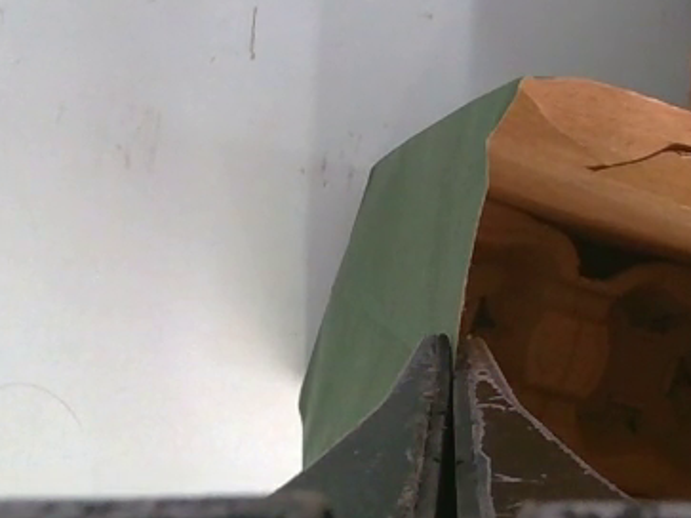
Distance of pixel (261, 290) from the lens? 396 mm
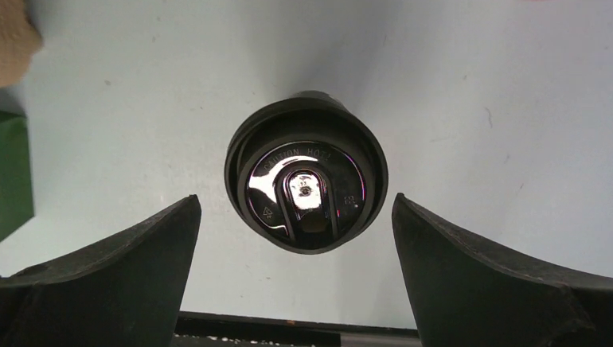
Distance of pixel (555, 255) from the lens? 329 mm
